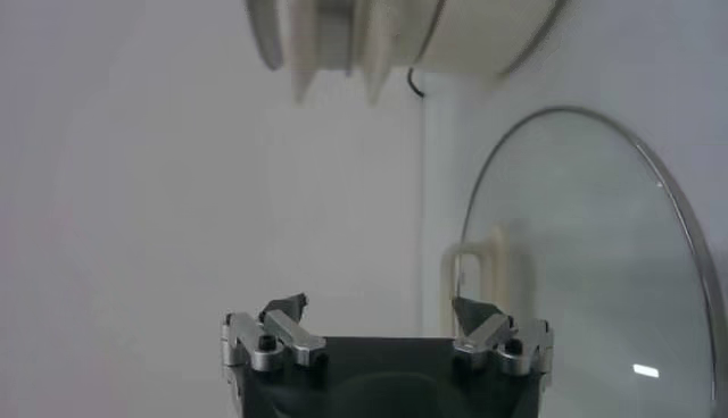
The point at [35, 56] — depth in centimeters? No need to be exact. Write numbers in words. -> fifty-nine centimetres
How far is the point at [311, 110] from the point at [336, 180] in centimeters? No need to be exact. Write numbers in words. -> twelve centimetres
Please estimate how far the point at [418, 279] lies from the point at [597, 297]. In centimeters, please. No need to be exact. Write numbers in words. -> thirty-nine centimetres
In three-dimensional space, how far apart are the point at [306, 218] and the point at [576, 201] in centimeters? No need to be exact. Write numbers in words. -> forty-three centimetres
